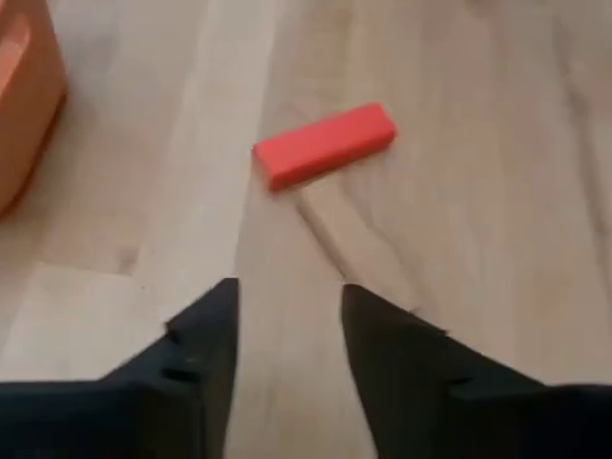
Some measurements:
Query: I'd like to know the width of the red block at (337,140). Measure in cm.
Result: 2.7 centimetres.
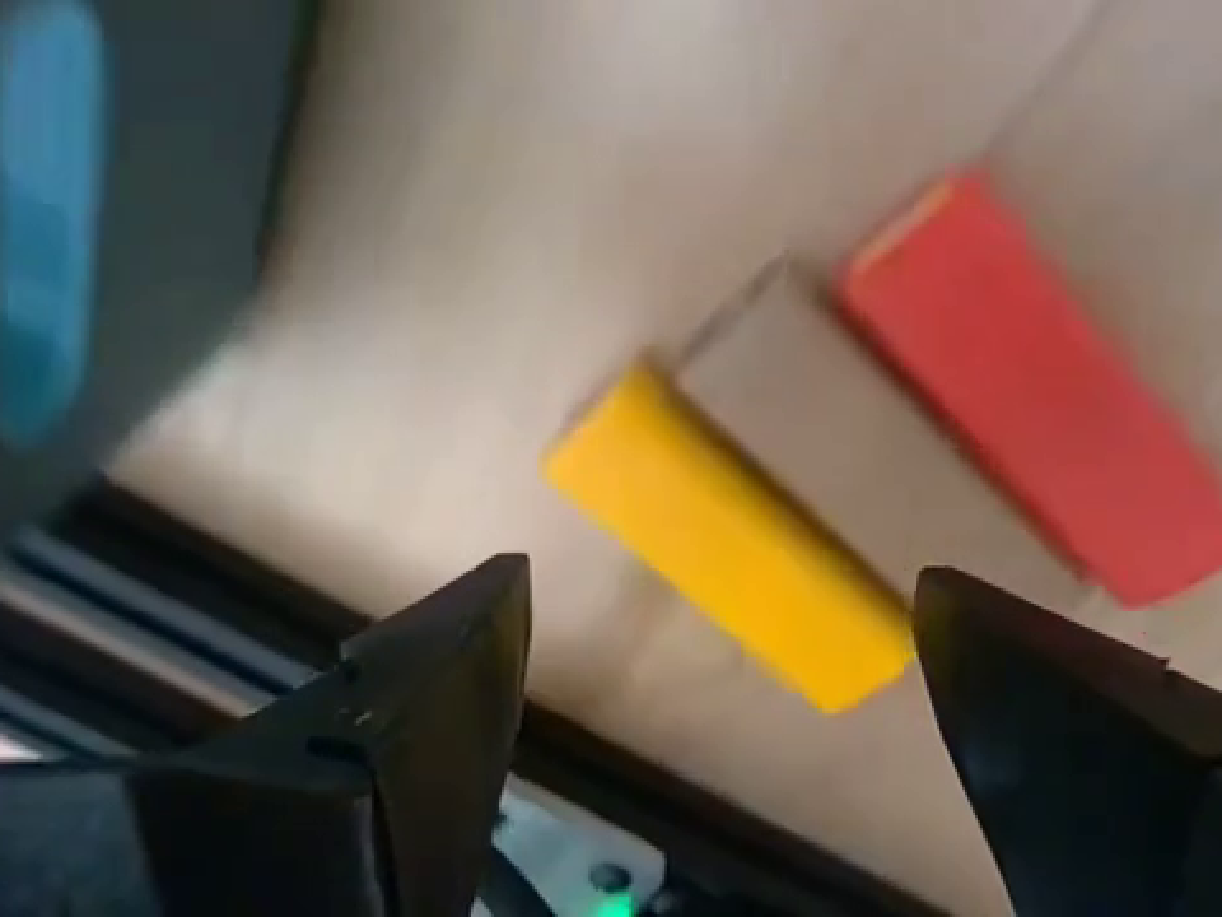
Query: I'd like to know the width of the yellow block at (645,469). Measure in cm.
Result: 2.6 centimetres.
